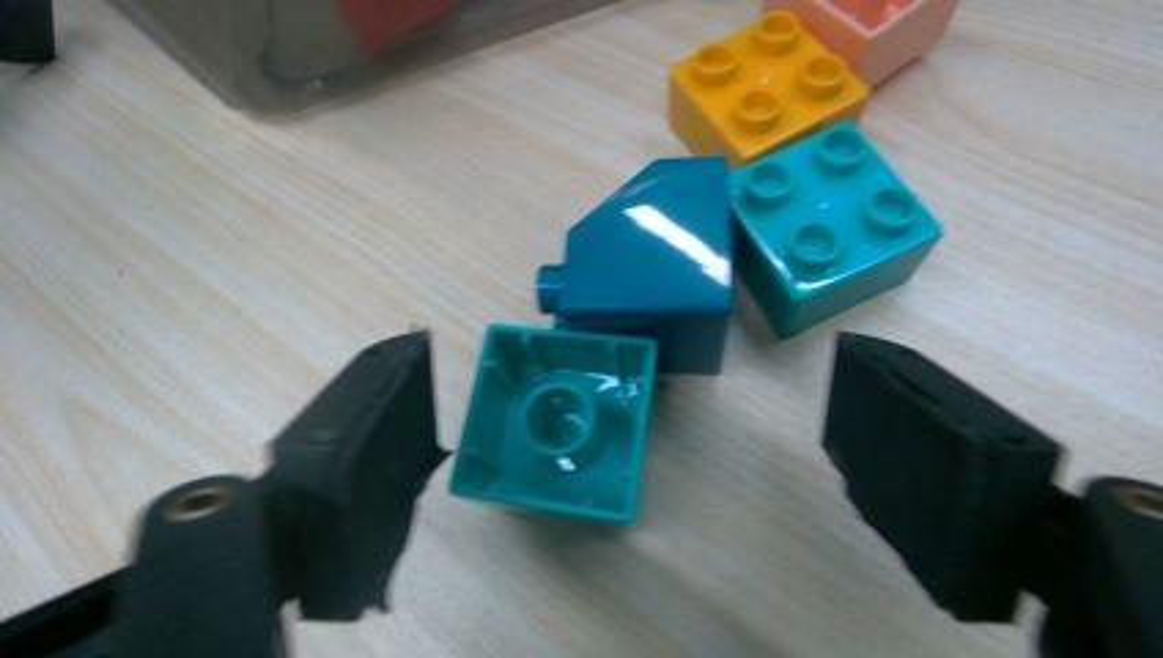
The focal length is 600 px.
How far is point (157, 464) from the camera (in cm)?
13.7
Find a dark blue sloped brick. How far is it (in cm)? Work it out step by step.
Location: (645, 261)
Edges: (552, 265), (730, 265)
Apparent span = 730 - 552 = 178 px
Physical span ≈ 3.2 cm
Distance = focal length · physical span / apparent span = 600 · 3.2 / 178 = 10.8 cm
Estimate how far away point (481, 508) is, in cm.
12.2
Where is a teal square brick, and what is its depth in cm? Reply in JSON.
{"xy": [829, 226], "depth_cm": 11.0}
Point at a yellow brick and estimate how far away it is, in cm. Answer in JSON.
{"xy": [766, 86], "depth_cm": 12.7}
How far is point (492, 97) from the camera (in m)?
0.168
